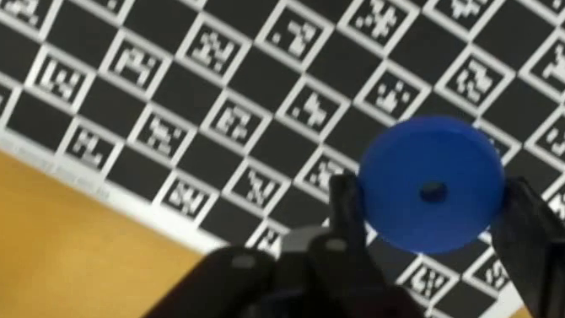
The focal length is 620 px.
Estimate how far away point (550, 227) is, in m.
0.136
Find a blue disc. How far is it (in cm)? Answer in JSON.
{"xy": [429, 176], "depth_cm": 15.8}
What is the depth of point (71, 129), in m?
0.226
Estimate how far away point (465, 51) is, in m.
0.205
